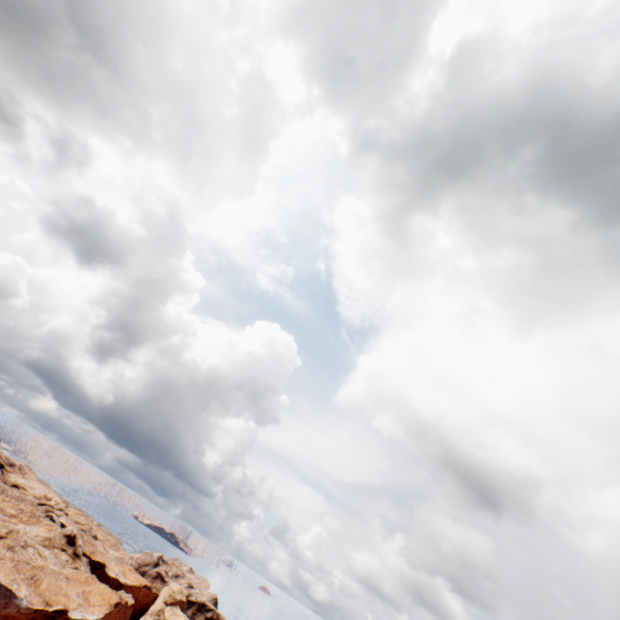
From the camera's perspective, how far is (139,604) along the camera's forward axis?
2431 inches

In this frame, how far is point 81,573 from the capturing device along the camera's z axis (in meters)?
41.2

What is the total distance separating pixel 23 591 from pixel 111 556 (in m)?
51.3

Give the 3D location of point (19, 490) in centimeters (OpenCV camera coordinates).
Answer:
(-6019, 3748, 6431)

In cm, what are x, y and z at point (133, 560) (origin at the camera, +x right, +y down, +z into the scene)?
(-4552, 6447, 7981)

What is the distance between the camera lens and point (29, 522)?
5084 centimetres

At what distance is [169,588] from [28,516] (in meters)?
34.8

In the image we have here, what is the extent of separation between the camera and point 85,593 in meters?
38.1

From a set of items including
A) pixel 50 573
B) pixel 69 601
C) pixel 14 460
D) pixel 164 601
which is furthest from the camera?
pixel 14 460

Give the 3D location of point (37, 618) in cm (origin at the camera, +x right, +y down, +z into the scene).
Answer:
(-2701, 3056, 3070)

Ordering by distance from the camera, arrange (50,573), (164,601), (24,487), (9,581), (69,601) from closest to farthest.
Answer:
(9,581), (69,601), (50,573), (164,601), (24,487)

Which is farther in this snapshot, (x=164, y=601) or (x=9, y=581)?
(x=164, y=601)

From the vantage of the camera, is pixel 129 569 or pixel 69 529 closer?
pixel 69 529

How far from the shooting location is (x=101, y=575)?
190 ft

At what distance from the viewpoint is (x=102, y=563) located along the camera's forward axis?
192ft

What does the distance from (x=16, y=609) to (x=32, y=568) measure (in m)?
10.2

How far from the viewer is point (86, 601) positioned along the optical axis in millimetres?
37188

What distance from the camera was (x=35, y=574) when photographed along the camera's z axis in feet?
119

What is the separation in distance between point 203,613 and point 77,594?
2008 inches

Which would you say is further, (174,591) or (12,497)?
(174,591)

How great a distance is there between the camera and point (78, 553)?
51.0 m

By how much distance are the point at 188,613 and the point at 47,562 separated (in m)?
50.2

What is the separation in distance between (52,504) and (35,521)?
67.7 feet
